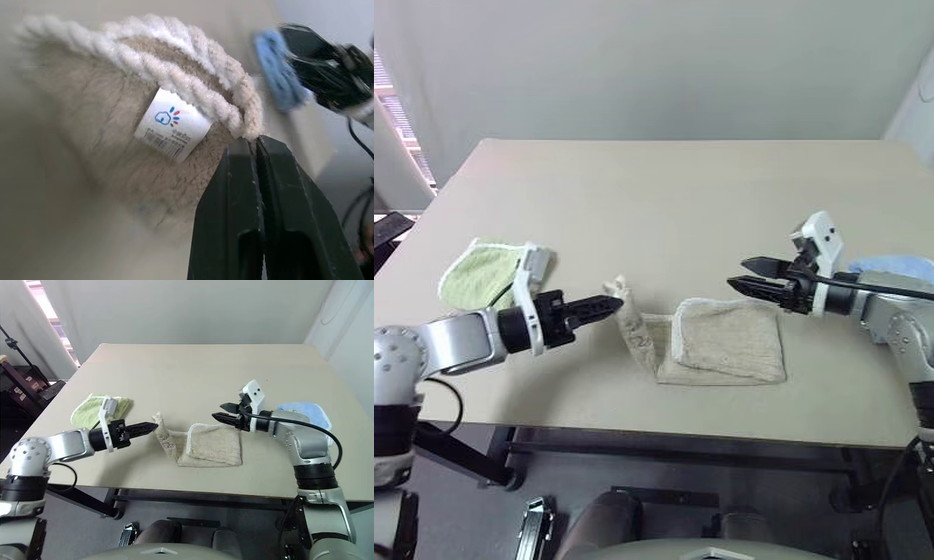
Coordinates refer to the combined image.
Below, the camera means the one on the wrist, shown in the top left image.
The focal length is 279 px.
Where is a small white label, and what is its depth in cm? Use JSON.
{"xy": [172, 124], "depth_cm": 11.9}
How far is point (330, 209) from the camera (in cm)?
6.5
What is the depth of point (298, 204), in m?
0.063
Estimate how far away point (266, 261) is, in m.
0.063
